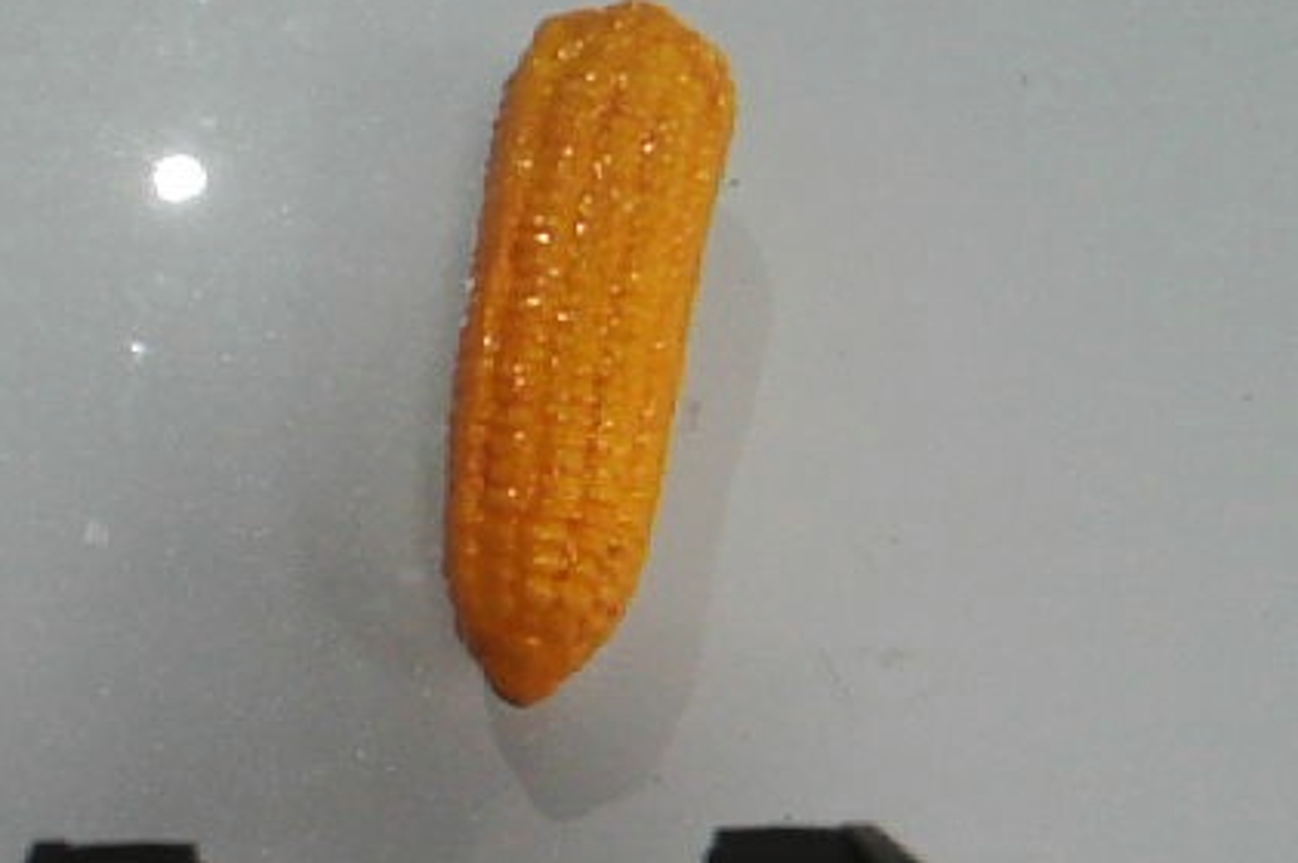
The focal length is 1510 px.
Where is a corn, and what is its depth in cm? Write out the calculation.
Position in the image: (615, 118)
Edges: (502, 695), (638, 5)
Size in the image = √((638 - 502)² + (695 - 5)²) = 703 px
Physical size ≈ 13.4 cm
Depth = focal length × physical size / size in the image = 1510 × 13.4 / 703 = 28.8 cm
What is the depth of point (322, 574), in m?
0.304
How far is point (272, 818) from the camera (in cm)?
29.0
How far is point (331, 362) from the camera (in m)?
0.318
